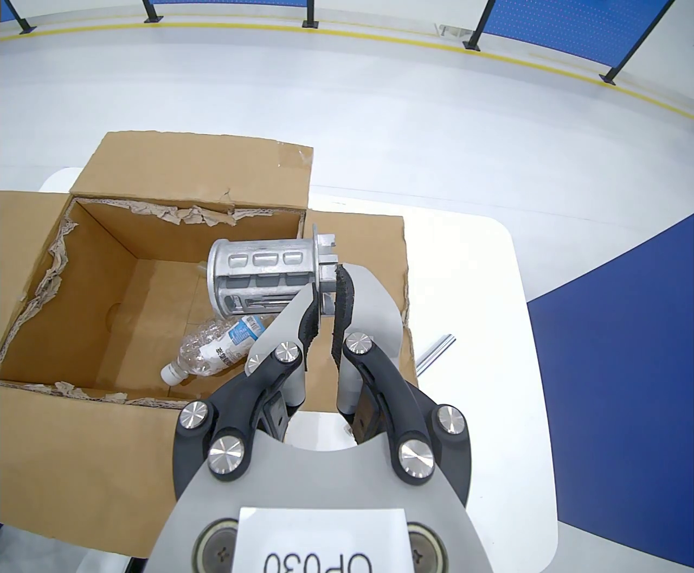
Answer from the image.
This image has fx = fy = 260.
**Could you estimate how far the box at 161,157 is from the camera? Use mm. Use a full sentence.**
The box at 161,157 lies at roughly 339 mm from the camera.

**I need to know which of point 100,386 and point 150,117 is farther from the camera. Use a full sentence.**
In terms of distance to the camera, between point 100,386 and point 150,117 the larger belongs to point 150,117.

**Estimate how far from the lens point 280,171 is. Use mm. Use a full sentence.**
The picture puts point 280,171 at a depth of 346 mm.

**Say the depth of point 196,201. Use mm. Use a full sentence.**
The distance from the camera to point 196,201 comes out to 318 mm.

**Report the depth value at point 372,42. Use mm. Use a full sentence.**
Seen from the camera, point 372,42 lies at a depth of 2098 mm.

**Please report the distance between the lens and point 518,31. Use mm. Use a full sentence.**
The distance from the camera to point 518,31 is 2026 mm.

